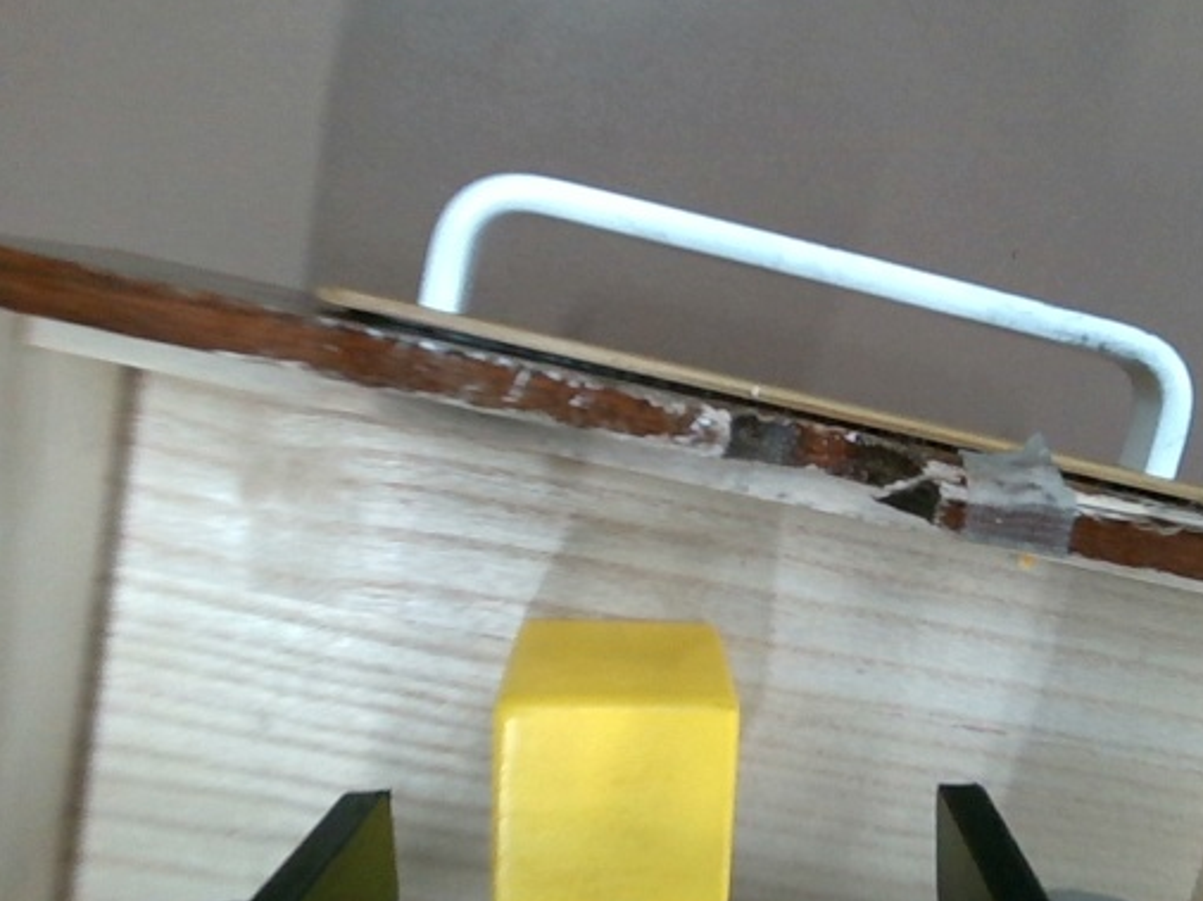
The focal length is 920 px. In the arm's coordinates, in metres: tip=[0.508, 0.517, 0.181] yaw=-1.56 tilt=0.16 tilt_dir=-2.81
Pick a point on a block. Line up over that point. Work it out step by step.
Block: pixel (614, 764)
Where the gripper would land: (665, 750)
Offset right in the image ≈ -0.010 m
Offset up in the image ≈ -0.002 m
Image right, in the arm's axes = (cos(yaw), sin(yaw)) = (cos(-1.56), sin(-1.56)) = (0.011, -1.000)
Image up, in the arm's axes = (-sin(yaw), cos(yaw)) = (1.000, 0.011)
Move = offset right × image right + offset up × image up = -0.010 × (0.011, -1.000) + (-0.002) × (1.000, 0.011) = (-0.002, 0.010) m
New position = tip + move = (0.508, 0.517) + (-0.002, 0.010) = (0.506, 0.527) m
Distance to move = √((-0.002)² + 0.010²) = 0.010 m
Lined up before moving (within 0.02 m)? 0.010 < 0.02, so yes
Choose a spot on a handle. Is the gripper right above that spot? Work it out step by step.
Handle: pixel (811, 260)
Where the gripper would land: (665, 750)
Offset right in the image ≈ 0.033 m
Offset up in the image ≈ 0.092 m
Image right, in the arm's axes = (cos(yaw), sin(yaw)) = (cos(-1.56), sin(-1.56)) = (0.011, -1.000)
Image up, in the arm's axes = (-sin(yaw), cos(yaw)) = (1.000, 0.011)
Move = offset right × image right + offset up × image up = 0.033 × (0.011, -1.000) + 0.092 × (1.000, 0.011) = (0.092, -0.032) m
New position = tip + move = (0.508, 0.517) + (0.092, -0.032) = (0.600, 0.485) m
Distance to move = √(0.092² + (-0.032)²) = 0.097 m
Lined up (within 0.02 m)? 0.097 ≥ 0.02, so no
